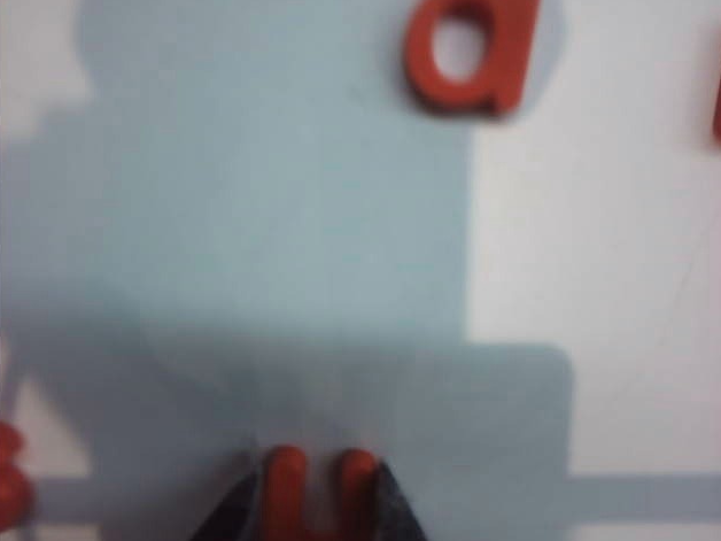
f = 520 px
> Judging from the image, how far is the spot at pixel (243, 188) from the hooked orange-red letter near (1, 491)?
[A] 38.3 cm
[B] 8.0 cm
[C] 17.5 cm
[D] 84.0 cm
B
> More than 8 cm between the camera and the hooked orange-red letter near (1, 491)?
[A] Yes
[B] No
A
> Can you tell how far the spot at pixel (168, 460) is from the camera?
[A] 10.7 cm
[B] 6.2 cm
A
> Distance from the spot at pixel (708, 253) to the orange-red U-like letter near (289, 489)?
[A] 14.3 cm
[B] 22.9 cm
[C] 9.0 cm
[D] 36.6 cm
C
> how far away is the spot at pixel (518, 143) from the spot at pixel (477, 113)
0.9 cm
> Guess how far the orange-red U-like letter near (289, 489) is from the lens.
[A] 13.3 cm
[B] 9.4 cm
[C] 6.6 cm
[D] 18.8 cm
B
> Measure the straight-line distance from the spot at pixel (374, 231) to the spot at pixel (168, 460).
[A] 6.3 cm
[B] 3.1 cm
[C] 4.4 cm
A
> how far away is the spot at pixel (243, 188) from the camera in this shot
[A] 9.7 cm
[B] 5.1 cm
A
